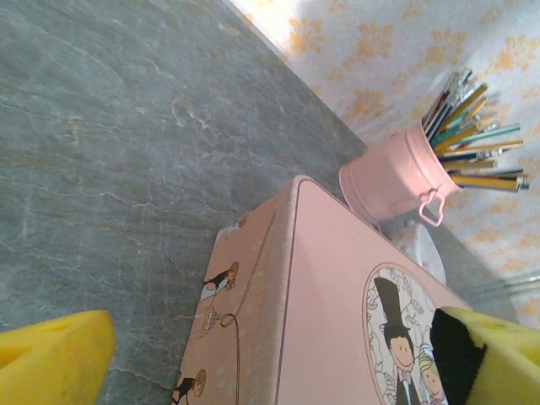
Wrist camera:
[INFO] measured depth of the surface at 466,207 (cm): 65.7
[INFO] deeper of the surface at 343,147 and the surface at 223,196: surface at 343,147
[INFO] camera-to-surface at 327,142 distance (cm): 44.8
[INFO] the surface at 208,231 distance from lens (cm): 24.7
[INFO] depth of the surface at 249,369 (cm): 13.8
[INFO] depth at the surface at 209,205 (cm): 25.8
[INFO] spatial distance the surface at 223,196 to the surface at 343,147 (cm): 26.5
